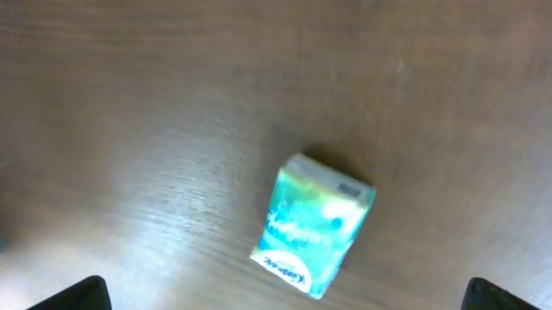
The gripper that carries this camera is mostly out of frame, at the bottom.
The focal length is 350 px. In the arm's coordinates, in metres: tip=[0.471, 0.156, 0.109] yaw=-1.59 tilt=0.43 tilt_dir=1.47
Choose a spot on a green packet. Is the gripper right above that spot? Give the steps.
Green packet: at (322, 201)
Where the gripper would land: (371, 158)
Gap right in the picture ≈ -0.019 m
Gap up in the picture ≈ -0.017 m
Picture right, in the arm's axes = (cos(yaw), sin(yaw)) = (cos(-1.59), sin(-1.59)) = (-0.019, -1.000)
Picture up, in the arm's axes = (-sin(yaw), cos(yaw)) = (1.000, -0.019)
Move = gap right * picture right + gap up * picture up = -0.019 * (-0.019, -1.000) + (-0.017) * (1.000, -0.019) = (-0.017, 0.019) m
Goal = tip + move = (0.471, 0.156) + (-0.017, 0.019) = (0.454, 0.175) m
Distance to move = sqrt((-0.017)^2 + 0.019^2) = 0.025 m
Lined up (within 0.02 m)? 0.025 >= 0.02, so no
